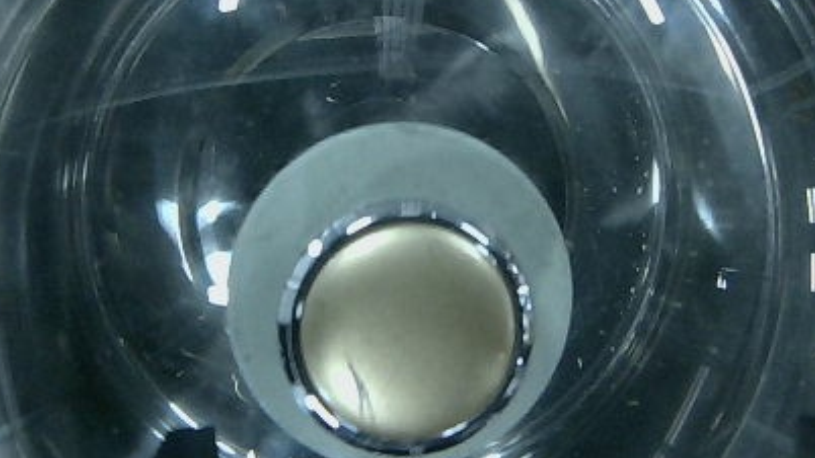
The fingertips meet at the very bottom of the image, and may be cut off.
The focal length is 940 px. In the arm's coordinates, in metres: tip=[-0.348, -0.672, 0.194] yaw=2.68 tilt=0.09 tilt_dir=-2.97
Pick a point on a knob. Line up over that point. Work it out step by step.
Knob: at (406, 325)
Going straight down, the gripper lands at: (496, 434)
Error right in the image ≈ -0.015 m
Error up in the image ≈ 0.021 m
Image right, in the arm's axes = (cos(yaw), sin(yaw)) = (cos(2.68), sin(2.68)) = (-0.895, 0.445)
Image up, in the arm's axes = (-sin(yaw), cos(yaw)) = (-0.445, -0.895)
Move = error right × image right + error up × image up = -0.015 × (-0.895, 0.445) + 0.021 × (-0.445, -0.895) = (0.004, -0.025) m
New position = tip + move = (-0.348, -0.672) + (0.004, -0.025) = (-0.344, -0.697) m
Length of the move = √(0.004² + (-0.025)²) = 0.025 m
Lined up before the move (within 0.02 m)? 0.025 ≥ 0.02, so no
